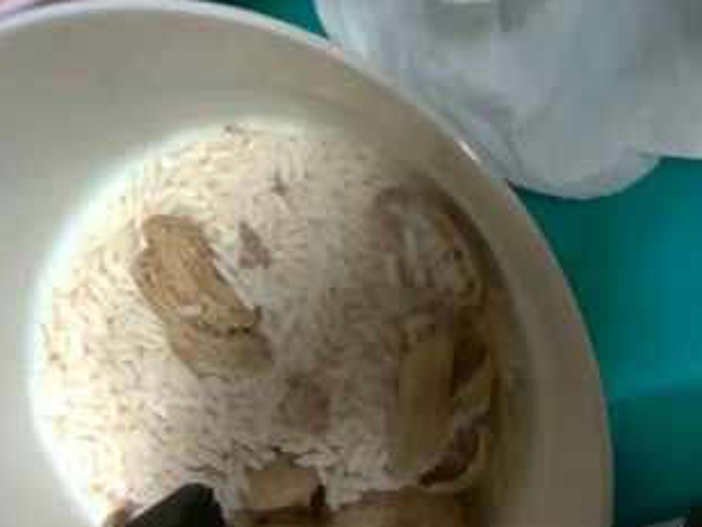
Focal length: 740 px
Checking: how far is the point at (527,477) from my camera right now?
A. 0.114 meters
B. 0.165 meters
C. 0.078 meters
-> A
What is the distance between the camera and the point at (682,297)?
A. 0.124 meters
B. 0.042 meters
C. 0.072 meters
-> A
how far is it the point at (527,477) to the point at (479,58)
A. 0.038 meters
B. 0.206 meters
C. 0.117 meters
D. 0.067 meters
-> D
depth of the point at (213,213)
A. 0.133 meters
B. 0.071 meters
C. 0.463 meters
D. 0.248 meters
-> A
So how far away from us is the point at (479,58) in this picture?
A. 0.066 meters
B. 0.117 meters
-> B
How far away does the point at (605,217) sit from the point where this was shot?
A. 0.125 meters
B. 0.206 meters
-> A
I want to know how far the point at (274,414) is from the camera.
A. 0.132 meters
B. 0.069 meters
-> A
Find the distance between the point at (477,131) and the camera.
A. 0.123 meters
B. 0.264 meters
-> A
